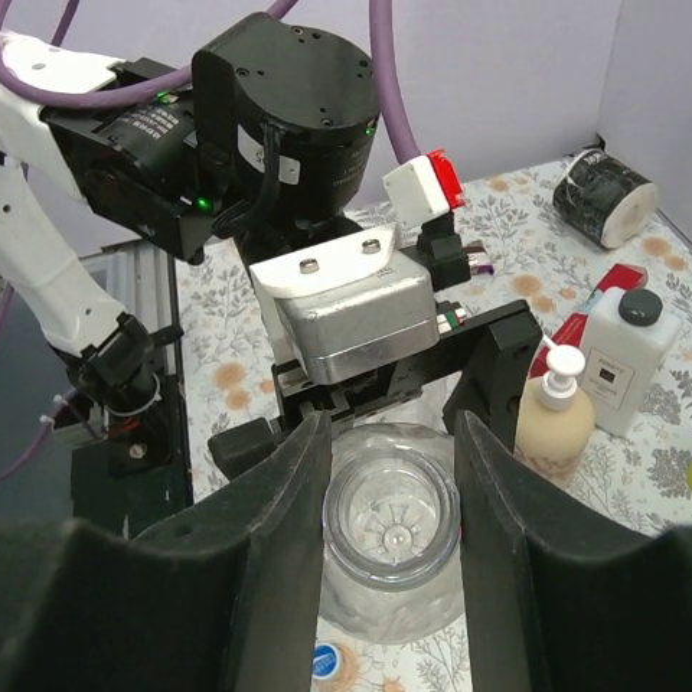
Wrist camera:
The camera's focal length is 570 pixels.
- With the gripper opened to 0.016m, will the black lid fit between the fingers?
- no
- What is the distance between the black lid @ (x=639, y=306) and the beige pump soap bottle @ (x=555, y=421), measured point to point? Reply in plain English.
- Roughly 0.125m in a straight line.
